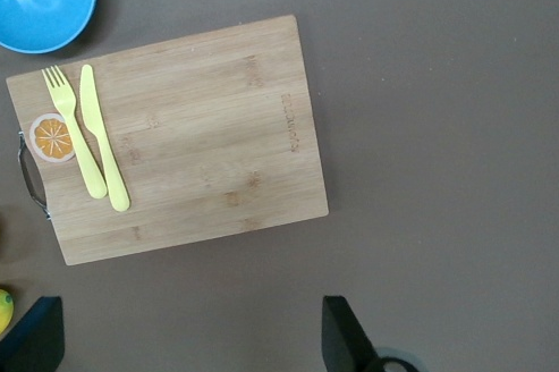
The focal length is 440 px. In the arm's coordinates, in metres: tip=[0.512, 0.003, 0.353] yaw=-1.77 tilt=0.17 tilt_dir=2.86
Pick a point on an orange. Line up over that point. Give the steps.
Orange: at (50, 140)
Going straight down, the gripper lands at: (216, 116)
Error right in the picture ≈ -0.190 m
Error up in the picture ≈ -0.023 m
Picture right, in the arm's axes = (cos(yaw), sin(yaw)) = (cos(-1.77), sin(-1.77)) = (-0.198, -0.980)
Picture up, in the arm's axes = (-sin(yaw), cos(yaw)) = (0.980, -0.198)
Move = error right · picture right + error up · picture up = -0.190 · (-0.198, -0.980) + (-0.023) · (0.980, -0.198) = (0.015, 0.191) m
New position = tip + move = (0.512, 0.003) + (0.015, 0.191) = (0.527, 0.194) m
Distance to move = √(0.015² + 0.191²) = 0.192 m
Lined up already (within 0.02 m)? 0.192 ≥ 0.02, so no
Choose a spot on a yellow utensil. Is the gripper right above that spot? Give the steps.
Yellow utensil: at (60, 90)
Going straight down, the gripper lands at: (216, 116)
Error right in the picture ≈ -0.172 m
Error up in the picture ≈ 0.034 m
Picture right, in the arm's axes = (cos(yaw), sin(yaw)) = (cos(-1.77), sin(-1.77)) = (-0.198, -0.980)
Picture up, in the arm's axes = (-sin(yaw), cos(yaw)) = (0.980, -0.198)
Move = error right · picture right + error up · picture up = -0.172 · (-0.198, -0.980) + 0.034 · (0.980, -0.198) = (0.067, 0.162) m
New position = tip + move = (0.512, 0.003) + (0.067, 0.162) = (0.579, 0.165) m
Distance to move = √(0.067² + 0.162²) = 0.175 m
Lined up (within 0.02 m)? 0.175 ≥ 0.02, so no
